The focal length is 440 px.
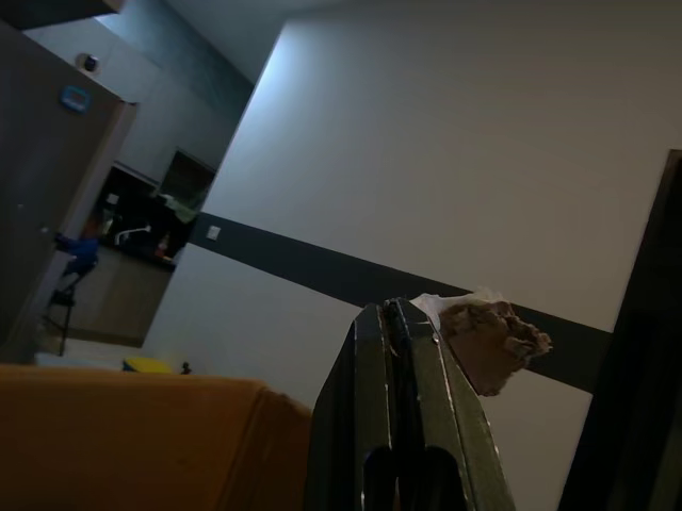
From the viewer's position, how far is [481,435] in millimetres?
66

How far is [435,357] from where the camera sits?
0.256 ft

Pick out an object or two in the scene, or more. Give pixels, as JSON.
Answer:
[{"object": "tissue", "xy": [493, 342]}]

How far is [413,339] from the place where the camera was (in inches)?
3.23

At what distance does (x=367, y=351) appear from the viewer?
0.081m
